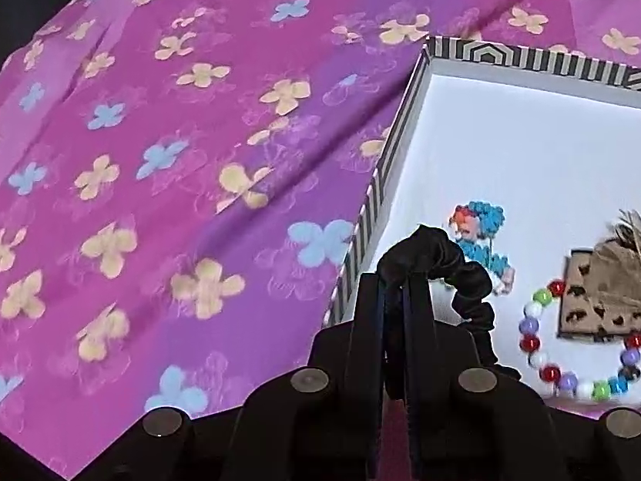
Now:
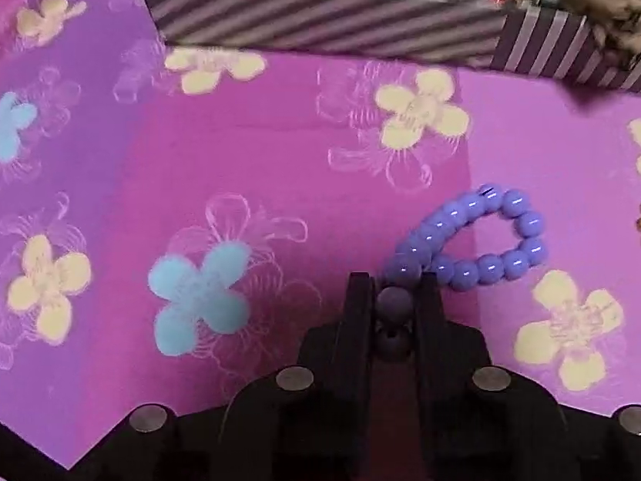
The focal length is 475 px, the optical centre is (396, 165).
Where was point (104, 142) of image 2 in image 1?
hidden
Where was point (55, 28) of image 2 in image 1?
[213, 302]
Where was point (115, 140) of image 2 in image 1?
hidden
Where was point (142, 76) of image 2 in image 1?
hidden
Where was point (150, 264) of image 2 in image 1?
out of view
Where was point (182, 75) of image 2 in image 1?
hidden
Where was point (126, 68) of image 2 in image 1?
hidden
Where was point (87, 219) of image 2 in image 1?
out of view
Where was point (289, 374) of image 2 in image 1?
on the gripper
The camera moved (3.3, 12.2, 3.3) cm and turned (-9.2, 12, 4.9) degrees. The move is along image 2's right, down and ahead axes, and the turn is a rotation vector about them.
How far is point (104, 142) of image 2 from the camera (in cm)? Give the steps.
In image 1: hidden, so can't triangulate
Depth ≈ 16.4 cm
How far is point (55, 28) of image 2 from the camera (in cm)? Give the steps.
In image 1: (213, 302)
Lens distortion: too large to triangulate
Depth ≈ 19.5 cm
